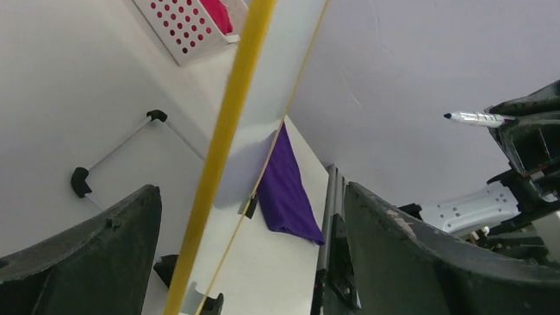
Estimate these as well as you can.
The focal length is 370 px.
does the marker near [479, 119] fall within 500 millimetres of gripper tips
yes
